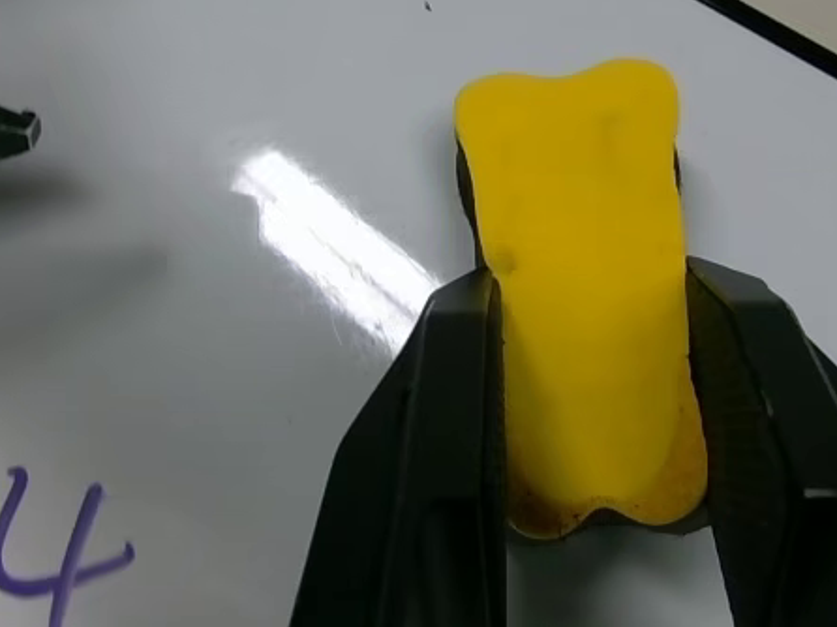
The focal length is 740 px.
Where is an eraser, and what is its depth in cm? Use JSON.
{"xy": [582, 280], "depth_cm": 9.7}
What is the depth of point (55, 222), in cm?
12.8
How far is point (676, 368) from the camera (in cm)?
9.3
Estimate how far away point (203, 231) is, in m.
0.128
